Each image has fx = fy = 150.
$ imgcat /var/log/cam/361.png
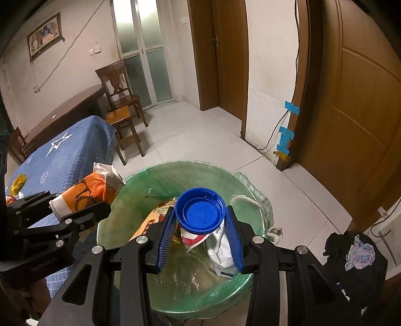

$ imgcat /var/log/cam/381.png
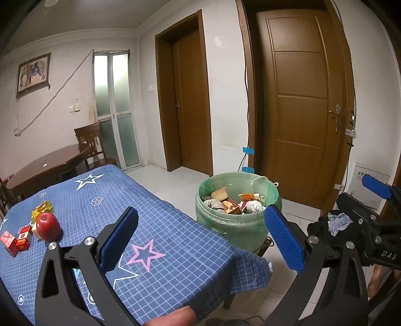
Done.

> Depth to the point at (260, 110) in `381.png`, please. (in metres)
1.226 m
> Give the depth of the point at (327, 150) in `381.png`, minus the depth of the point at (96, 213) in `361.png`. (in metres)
0.849 m
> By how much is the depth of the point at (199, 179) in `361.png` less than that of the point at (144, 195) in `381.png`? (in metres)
0.121 m
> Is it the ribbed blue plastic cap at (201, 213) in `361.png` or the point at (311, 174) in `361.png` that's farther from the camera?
the point at (311, 174) in `361.png`
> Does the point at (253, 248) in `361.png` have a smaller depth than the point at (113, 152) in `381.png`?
yep
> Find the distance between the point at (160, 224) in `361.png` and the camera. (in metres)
0.093 m
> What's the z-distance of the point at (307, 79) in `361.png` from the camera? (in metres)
0.604 m
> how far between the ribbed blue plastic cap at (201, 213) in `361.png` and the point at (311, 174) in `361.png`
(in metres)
1.314 m
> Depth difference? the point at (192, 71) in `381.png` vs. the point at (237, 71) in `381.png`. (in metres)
0.570 m
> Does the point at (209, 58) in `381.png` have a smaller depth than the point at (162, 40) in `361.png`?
yep
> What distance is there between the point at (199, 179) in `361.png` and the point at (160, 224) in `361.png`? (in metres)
0.177 m
